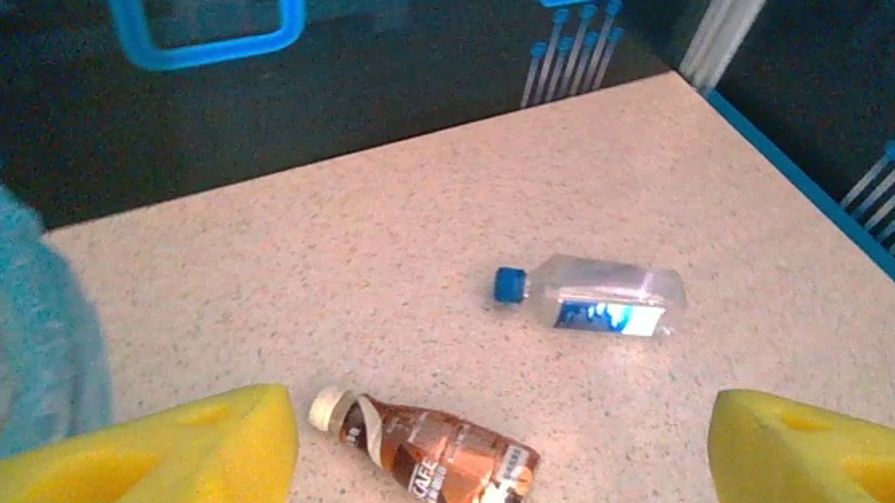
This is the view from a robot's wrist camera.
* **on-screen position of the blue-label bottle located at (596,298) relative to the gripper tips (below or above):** above
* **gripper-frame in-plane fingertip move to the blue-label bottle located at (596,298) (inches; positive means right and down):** 3.1, 9.5
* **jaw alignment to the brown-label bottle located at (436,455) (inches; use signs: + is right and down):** -1.6, 10.6
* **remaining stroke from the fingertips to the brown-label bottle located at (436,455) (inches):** 8.6
